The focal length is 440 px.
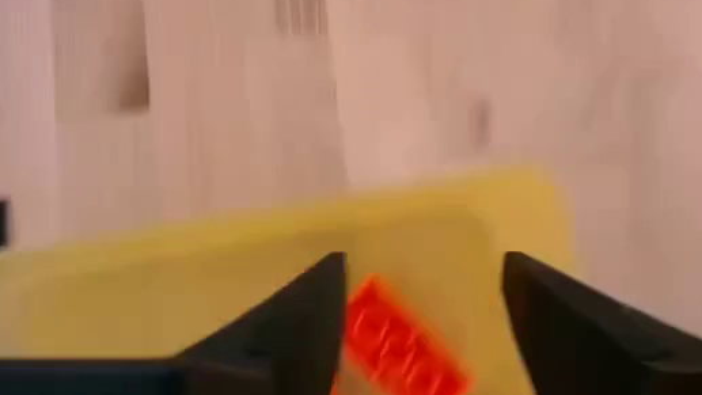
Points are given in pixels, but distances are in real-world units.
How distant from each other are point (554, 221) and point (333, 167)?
11.3cm

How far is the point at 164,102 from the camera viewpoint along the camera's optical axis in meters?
0.228

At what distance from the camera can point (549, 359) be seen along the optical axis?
7.9 cm

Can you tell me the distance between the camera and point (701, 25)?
0.215m

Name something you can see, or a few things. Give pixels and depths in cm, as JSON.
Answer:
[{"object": "orange block", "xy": [401, 346], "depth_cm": 18.8}]

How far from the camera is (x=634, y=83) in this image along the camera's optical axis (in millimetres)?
214

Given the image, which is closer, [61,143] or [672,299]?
[672,299]

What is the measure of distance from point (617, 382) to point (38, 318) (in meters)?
0.249

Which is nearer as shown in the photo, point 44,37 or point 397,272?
point 397,272

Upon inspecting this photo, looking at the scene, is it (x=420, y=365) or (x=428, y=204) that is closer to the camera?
(x=420, y=365)

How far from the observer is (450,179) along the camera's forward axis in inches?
8.47

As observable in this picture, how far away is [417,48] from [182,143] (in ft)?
0.420

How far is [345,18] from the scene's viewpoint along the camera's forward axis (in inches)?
8.91

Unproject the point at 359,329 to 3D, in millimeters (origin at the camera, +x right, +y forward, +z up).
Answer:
(4, 190, -57)

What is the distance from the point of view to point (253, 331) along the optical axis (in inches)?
2.61

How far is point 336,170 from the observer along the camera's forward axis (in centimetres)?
21.9

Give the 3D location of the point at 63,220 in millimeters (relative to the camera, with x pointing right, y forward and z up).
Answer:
(-141, 225, -11)

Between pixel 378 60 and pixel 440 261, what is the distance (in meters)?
0.106
